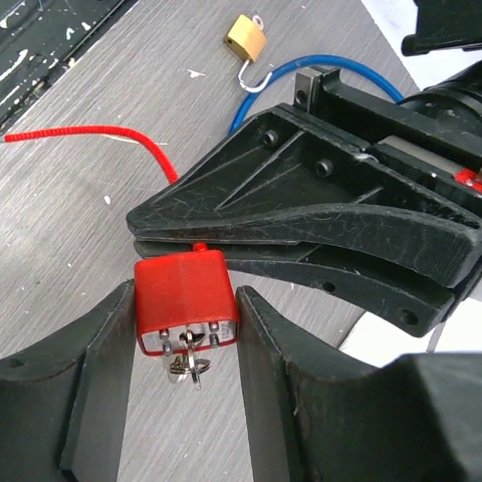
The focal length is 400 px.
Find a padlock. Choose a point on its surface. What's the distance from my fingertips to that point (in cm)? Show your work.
Where the fingertips would meet: pixel (186, 292), depth ≈ 14.9 cm
Padlock: pixel (245, 39), depth ≈ 48.6 cm
Forward = object depth - fingertip depth = 48.6 - 14.9 = 33.7 cm
Right of the fingertips ≈ 6.8 cm
Down from the fingertips ≈ -27.3 cm
Distance = √(forward² + right² + down²) = √(33.7² + 6.8² + (-27.3)²) = 43.9 cm
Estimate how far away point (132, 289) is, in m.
0.135
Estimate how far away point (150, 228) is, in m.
0.155
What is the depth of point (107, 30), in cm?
42.8
